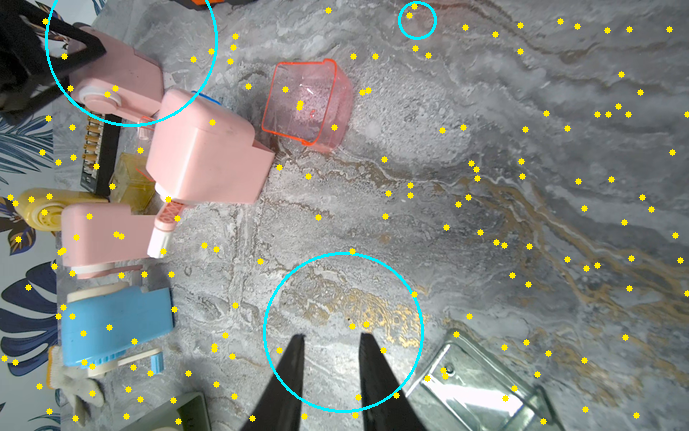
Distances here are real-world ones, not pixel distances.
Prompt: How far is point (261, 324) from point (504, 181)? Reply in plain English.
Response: My estimate is 9 inches.

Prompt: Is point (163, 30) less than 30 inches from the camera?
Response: Yes

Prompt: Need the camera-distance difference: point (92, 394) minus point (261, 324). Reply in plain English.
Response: 6 inches, approximately.

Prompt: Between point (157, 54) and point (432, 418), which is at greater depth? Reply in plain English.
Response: Point (157, 54) is the farther one.

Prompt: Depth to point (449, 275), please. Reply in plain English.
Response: That's 6 inches.

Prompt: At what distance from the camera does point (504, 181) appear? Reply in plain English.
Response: The camera is 5 inches from point (504, 181).

